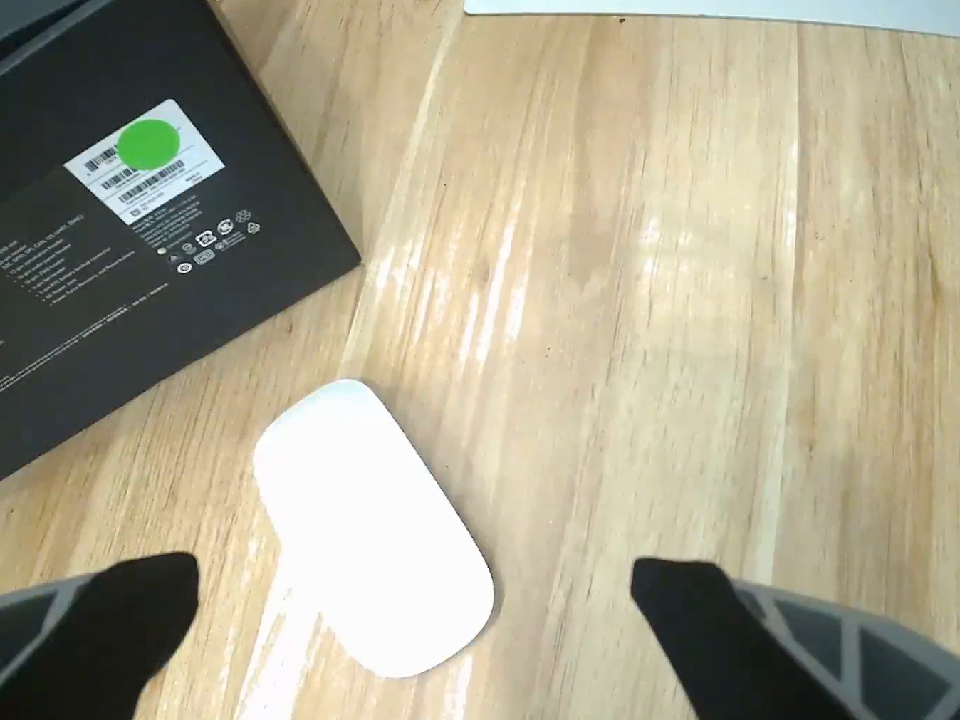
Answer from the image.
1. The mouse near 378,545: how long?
Approximately 0.113 m.
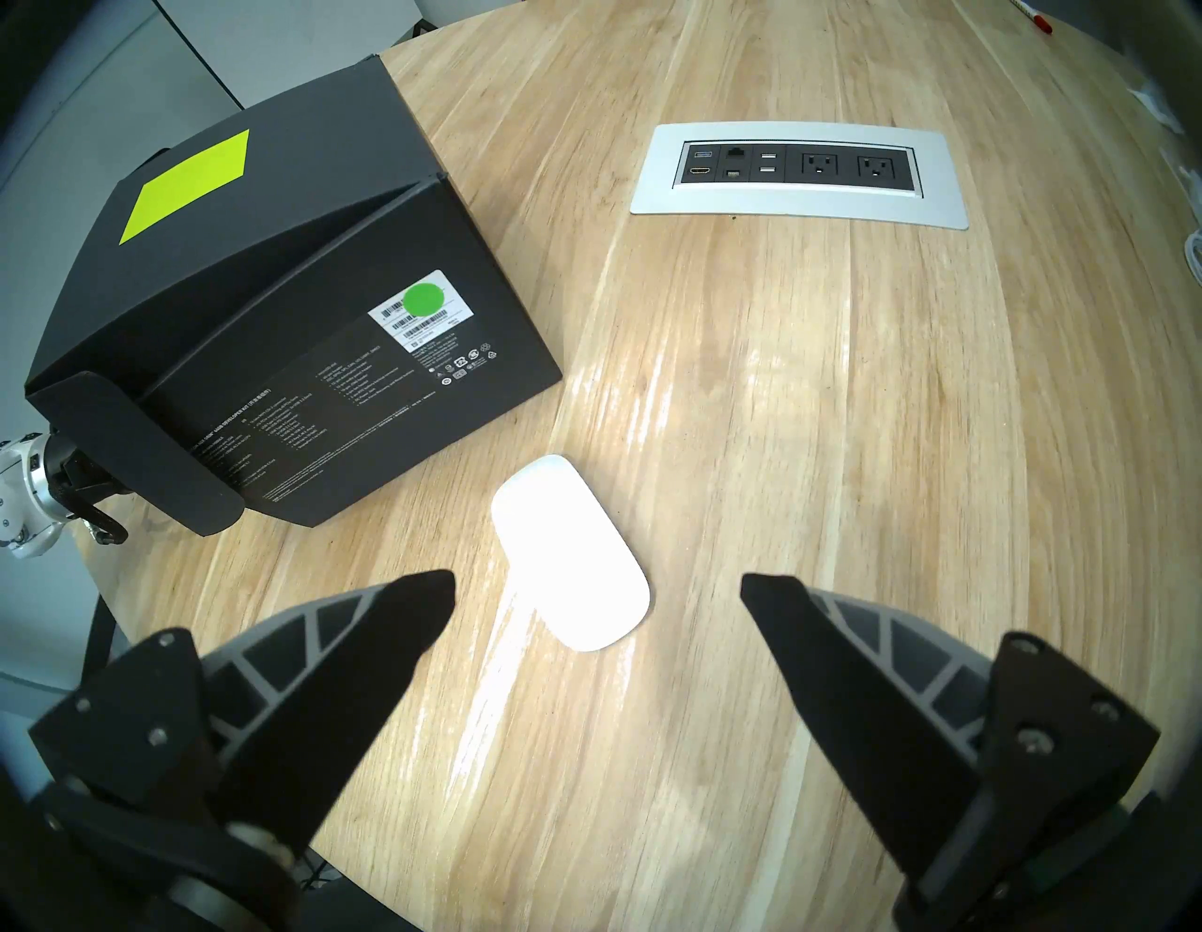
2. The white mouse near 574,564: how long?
Approximately 0.113 m.
